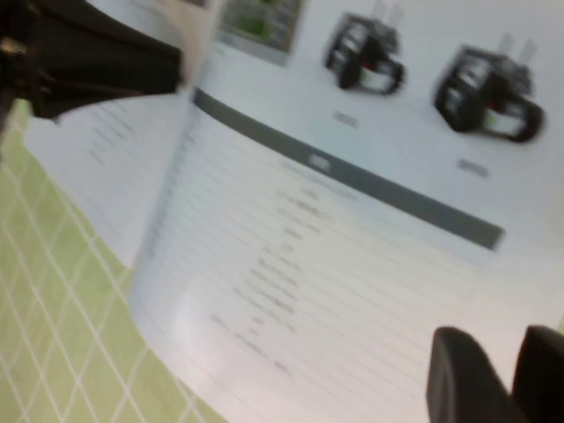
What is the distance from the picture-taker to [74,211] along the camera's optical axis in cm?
33.1

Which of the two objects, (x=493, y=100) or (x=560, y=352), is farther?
(x=493, y=100)

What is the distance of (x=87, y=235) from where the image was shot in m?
0.319

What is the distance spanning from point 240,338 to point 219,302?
19 mm

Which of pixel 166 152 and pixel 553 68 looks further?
pixel 166 152

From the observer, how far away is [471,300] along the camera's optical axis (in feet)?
0.515

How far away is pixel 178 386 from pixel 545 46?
20.3 centimetres

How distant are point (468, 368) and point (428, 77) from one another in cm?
10.1

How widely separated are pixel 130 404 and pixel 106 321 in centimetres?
4.8

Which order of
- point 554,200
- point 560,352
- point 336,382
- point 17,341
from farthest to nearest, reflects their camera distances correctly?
point 17,341, point 336,382, point 554,200, point 560,352

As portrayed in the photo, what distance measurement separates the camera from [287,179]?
0.205 metres

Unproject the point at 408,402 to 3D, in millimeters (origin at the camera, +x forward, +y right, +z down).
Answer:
(169, 40, 56)

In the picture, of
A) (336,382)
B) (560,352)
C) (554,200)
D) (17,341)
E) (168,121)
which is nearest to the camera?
(560,352)

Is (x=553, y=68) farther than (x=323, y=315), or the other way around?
(x=323, y=315)

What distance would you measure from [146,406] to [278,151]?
0.151 m

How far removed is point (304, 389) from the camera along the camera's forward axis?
0.199 m

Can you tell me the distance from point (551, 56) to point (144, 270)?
205 millimetres

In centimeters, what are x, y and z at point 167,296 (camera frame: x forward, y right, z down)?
(25.7, -5.4, 3.5)

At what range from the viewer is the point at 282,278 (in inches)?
8.16

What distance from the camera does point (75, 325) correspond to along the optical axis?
0.325 metres

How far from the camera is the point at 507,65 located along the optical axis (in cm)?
15.1

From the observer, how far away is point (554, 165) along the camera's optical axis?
0.472ft

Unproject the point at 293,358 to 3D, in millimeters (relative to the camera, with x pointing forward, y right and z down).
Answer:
(203, 5, 51)
